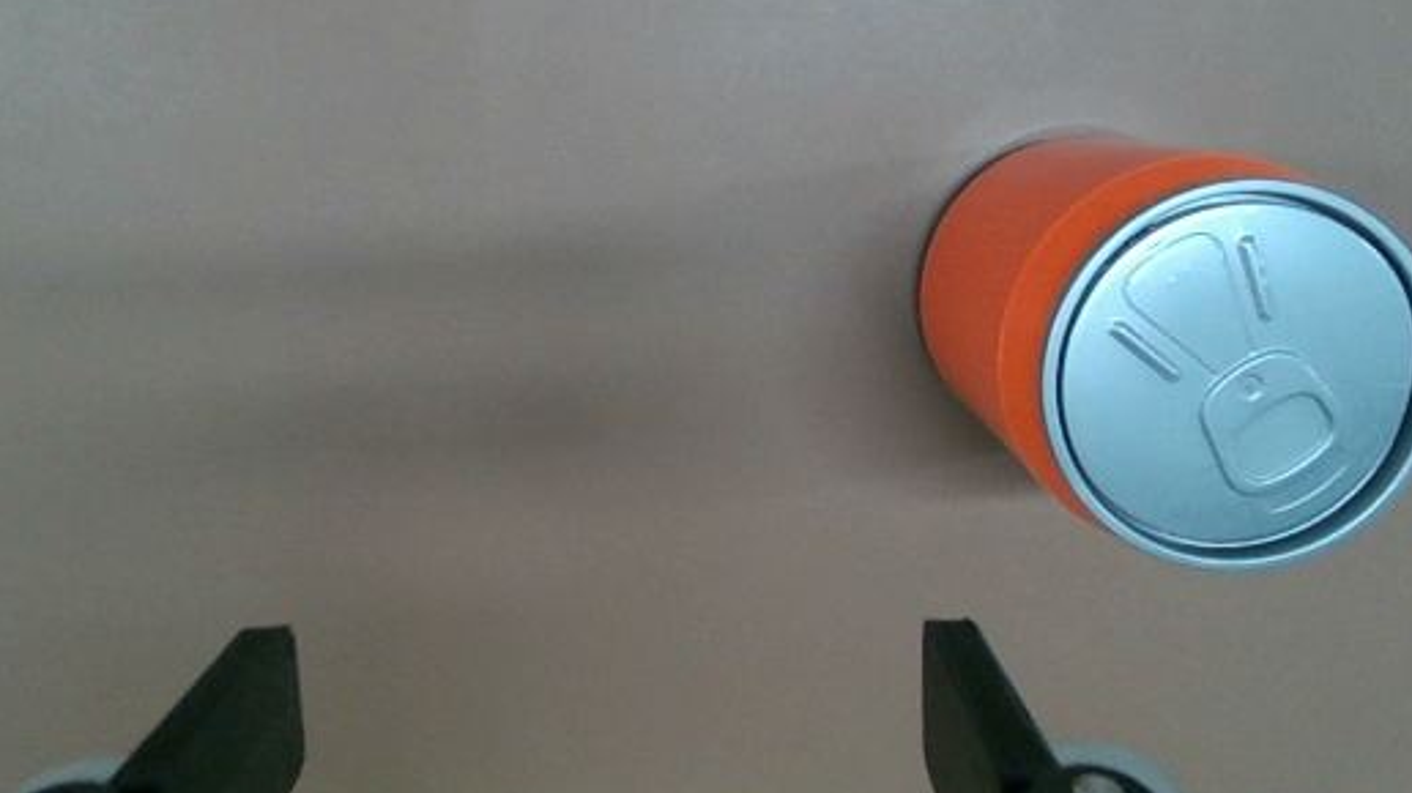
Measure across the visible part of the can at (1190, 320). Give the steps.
Real size ≈ 16.4 cm
Edge pixels: (1085, 518), (1273, 166)
Size in the image = sqrt((1273 - 1085)^2 + (518 - 166)^2) = 399 px
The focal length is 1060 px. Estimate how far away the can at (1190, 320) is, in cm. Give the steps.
Depth = focal length * real size / size in the image = 1060 * 16.4 / 399 = 43.6 cm
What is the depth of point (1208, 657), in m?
0.671
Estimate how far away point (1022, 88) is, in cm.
61.9
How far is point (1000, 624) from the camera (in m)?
0.671
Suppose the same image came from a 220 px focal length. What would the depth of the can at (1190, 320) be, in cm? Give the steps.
Depth = focal length * real size / size in the image = 220 * 16.4 / 399 = 9.0 cm
